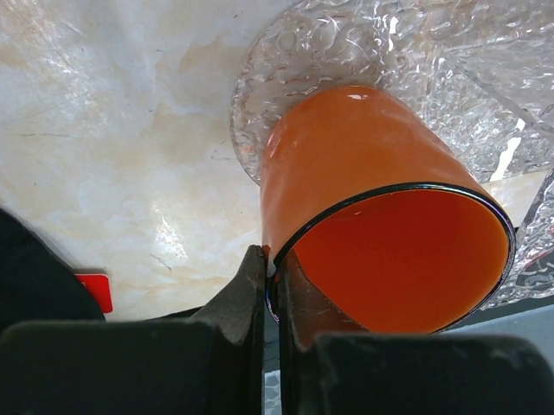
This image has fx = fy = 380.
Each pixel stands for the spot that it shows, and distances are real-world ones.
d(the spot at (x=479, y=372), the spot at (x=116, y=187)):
0.196 m.
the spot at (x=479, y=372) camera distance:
0.031 m.
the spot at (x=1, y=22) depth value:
0.138 m.
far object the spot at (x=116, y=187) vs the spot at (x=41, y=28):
The spot at (x=116, y=187).
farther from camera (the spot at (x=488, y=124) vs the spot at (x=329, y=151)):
The spot at (x=488, y=124).
